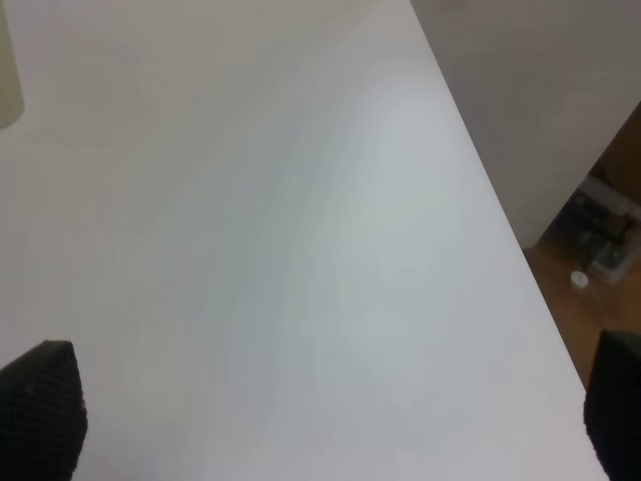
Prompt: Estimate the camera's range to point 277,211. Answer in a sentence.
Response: I'd say 37.5cm.

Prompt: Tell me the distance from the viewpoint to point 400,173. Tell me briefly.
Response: Looks like 39.8cm.

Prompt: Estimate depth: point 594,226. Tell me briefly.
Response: Approximately 109.7cm.

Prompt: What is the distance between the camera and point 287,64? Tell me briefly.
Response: About 47.0cm.

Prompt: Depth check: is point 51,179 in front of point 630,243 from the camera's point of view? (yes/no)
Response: yes

